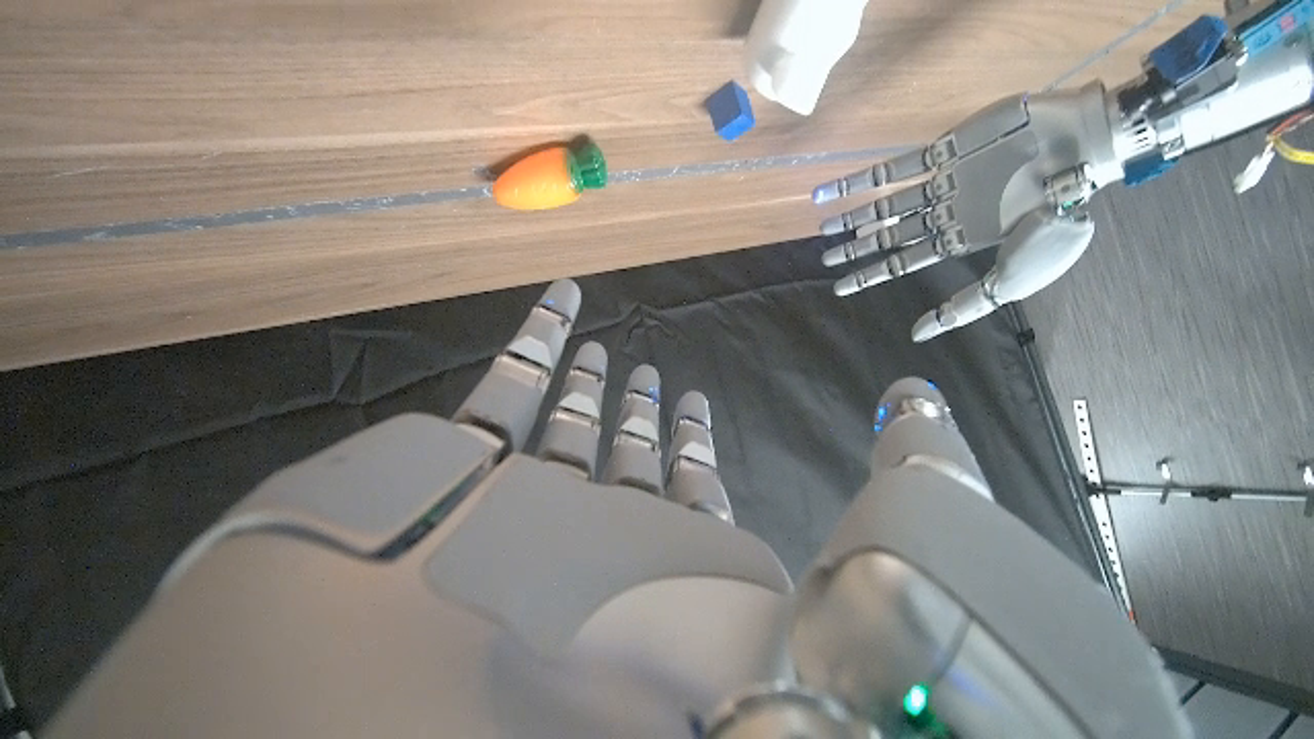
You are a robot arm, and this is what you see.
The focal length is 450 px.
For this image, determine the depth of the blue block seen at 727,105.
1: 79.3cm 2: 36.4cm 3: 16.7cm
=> 2: 36.4cm
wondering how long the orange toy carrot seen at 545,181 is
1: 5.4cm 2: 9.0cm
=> 2: 9.0cm
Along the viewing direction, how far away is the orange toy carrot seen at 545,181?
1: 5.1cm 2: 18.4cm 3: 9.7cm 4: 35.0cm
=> 4: 35.0cm
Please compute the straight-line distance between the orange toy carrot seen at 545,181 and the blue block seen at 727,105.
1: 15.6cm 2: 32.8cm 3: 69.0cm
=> 1: 15.6cm
